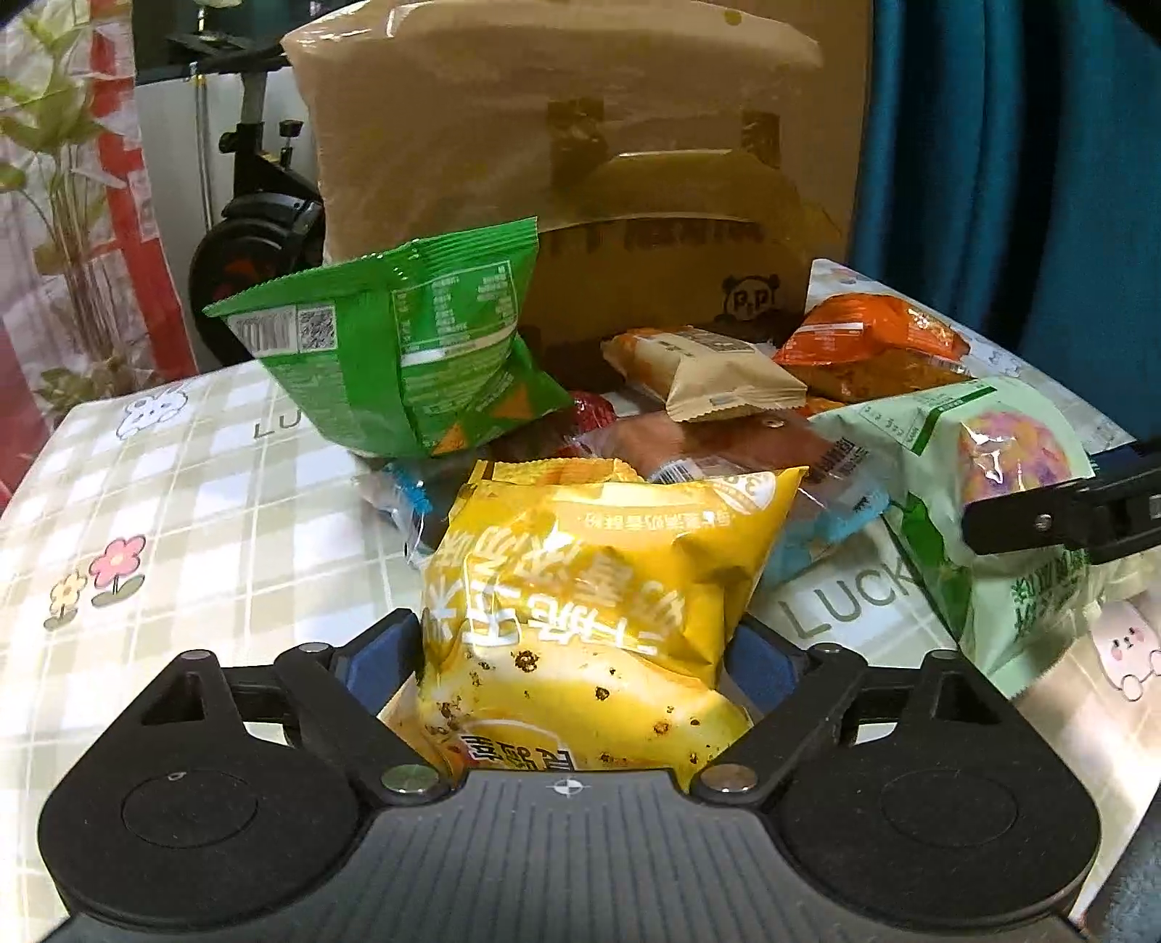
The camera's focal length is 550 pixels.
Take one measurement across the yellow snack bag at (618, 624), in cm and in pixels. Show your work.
Real span ≈ 7.7 cm
Endpoints: (422, 614), (735, 631)
Span in pixels = √((735 − 422)² + (631 − 614)²) = 313 px
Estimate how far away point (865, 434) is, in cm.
20.8
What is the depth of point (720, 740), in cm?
10.2
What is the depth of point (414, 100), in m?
0.195
